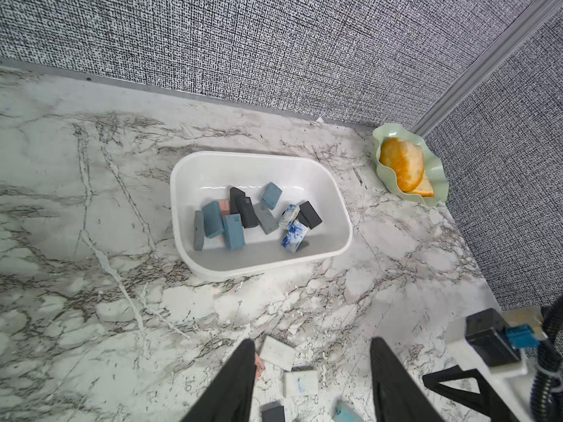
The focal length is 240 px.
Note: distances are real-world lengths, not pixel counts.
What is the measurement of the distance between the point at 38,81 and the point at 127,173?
164 millimetres

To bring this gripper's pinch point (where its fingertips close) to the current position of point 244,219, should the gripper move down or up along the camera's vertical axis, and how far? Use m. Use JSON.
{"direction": "up", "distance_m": 0.039}

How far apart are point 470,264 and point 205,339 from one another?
1.963ft

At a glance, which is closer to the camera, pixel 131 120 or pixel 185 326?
pixel 185 326

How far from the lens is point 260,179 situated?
395 millimetres

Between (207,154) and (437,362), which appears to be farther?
(437,362)

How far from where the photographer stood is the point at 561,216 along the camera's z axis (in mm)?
445

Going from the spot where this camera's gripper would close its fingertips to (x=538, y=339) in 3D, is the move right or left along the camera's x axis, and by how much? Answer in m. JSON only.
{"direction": "right", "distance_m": 0.186}

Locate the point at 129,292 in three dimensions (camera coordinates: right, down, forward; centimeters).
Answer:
(-16.5, 8.5, 28.1)

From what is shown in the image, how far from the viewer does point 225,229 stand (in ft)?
1.08

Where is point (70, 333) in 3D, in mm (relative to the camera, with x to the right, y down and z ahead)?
(-200, 110, 252)

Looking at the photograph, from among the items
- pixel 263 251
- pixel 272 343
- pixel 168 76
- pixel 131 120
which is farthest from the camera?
pixel 168 76

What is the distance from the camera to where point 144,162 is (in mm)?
357

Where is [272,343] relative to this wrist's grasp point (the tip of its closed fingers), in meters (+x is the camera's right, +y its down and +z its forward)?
(-0.021, 0.103, 0.203)

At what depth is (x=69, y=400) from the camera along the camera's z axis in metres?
0.23

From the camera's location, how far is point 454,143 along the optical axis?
2.099ft

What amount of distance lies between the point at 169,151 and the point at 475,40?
0.72 m

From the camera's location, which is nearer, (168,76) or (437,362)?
(437,362)

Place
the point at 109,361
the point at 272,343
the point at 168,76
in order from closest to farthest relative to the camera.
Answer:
the point at 109,361
the point at 272,343
the point at 168,76

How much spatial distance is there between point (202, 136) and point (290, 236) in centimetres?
21.7

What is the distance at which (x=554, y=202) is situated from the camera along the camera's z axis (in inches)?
17.89

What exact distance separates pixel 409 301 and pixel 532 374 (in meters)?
0.25

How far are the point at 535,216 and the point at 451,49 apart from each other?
16.56 inches

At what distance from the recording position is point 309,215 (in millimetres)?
403

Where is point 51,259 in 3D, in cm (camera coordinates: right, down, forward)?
(-23.4, 4.7, 27.4)

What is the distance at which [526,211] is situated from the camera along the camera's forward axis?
498mm

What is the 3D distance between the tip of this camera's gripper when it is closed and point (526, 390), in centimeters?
21.9
